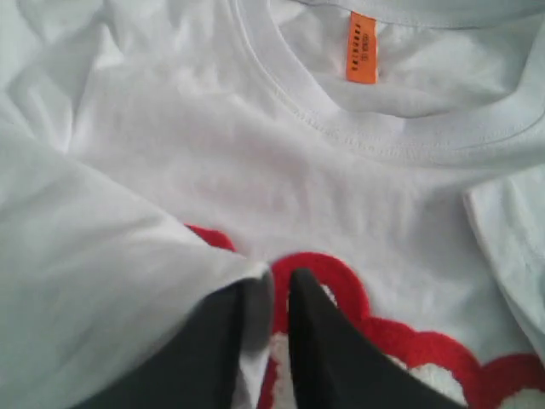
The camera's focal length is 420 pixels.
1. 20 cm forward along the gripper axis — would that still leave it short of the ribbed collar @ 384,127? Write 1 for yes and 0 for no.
0
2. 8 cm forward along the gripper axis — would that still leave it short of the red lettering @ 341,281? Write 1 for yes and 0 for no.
0
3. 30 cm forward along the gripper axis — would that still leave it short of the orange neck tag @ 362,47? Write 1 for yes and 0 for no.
0
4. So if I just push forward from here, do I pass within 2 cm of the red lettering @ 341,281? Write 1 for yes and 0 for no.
0
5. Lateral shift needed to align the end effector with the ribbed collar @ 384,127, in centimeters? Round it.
Right: 5 cm
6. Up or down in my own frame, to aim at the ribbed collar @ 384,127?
Up
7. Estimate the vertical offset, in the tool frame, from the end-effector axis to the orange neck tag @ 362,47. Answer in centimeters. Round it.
Up: 6 cm
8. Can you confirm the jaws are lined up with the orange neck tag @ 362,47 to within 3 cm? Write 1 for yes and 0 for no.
0
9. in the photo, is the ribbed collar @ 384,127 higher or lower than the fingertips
Higher
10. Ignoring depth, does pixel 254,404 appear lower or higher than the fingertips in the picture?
Lower
